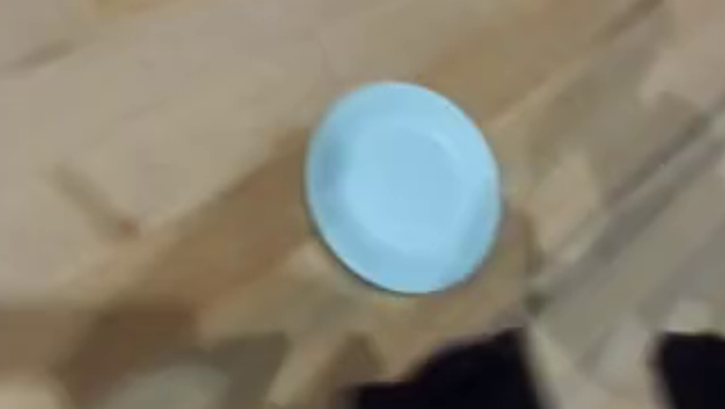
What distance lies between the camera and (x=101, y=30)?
399 mm

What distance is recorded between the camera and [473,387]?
0.16 metres

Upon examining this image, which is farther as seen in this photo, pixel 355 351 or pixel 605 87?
pixel 605 87

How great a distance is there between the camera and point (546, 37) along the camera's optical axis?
1.693ft

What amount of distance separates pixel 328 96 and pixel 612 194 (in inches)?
7.58

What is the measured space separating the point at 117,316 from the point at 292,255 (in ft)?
0.29

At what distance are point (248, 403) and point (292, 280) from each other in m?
0.06

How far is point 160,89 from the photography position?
40.3cm

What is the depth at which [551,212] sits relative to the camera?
486mm

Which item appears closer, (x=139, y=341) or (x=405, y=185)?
(x=139, y=341)

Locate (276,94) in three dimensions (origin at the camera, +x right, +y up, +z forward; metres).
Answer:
(-0.043, 0.055, 0.428)

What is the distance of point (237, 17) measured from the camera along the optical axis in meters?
0.43

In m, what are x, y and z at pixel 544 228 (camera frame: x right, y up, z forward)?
(0.107, -0.014, 0.482)

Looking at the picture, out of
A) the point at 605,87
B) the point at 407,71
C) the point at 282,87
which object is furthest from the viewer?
the point at 605,87

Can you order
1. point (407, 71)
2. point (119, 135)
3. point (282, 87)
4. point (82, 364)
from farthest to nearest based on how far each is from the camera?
1. point (407, 71)
2. point (282, 87)
3. point (119, 135)
4. point (82, 364)

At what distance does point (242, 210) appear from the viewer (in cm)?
40.5

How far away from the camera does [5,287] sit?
1.157 ft

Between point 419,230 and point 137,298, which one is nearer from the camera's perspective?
point 137,298

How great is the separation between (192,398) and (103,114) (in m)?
0.14

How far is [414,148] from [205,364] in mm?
160

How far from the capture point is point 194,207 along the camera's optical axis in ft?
1.30

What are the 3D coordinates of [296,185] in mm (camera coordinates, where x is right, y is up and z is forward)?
(-33, 9, 421)

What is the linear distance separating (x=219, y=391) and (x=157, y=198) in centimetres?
9.4
